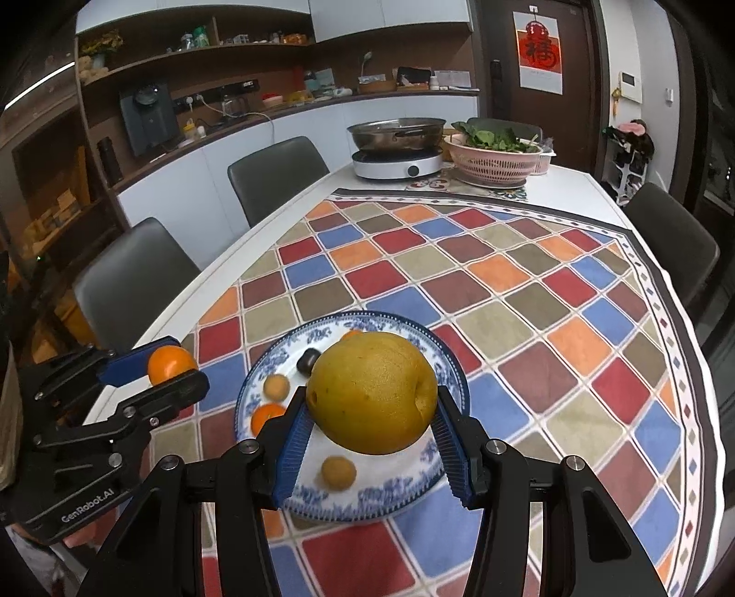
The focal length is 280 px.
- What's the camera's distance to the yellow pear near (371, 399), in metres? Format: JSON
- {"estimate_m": 0.091}
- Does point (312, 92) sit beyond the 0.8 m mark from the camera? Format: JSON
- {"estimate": true}
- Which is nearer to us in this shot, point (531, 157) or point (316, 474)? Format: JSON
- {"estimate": "point (316, 474)"}
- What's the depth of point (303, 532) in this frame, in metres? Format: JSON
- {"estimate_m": 0.170}
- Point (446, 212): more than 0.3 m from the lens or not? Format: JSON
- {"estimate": true}
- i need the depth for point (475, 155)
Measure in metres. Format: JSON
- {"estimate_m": 0.503}
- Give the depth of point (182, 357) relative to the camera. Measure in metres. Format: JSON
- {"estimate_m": 0.127}
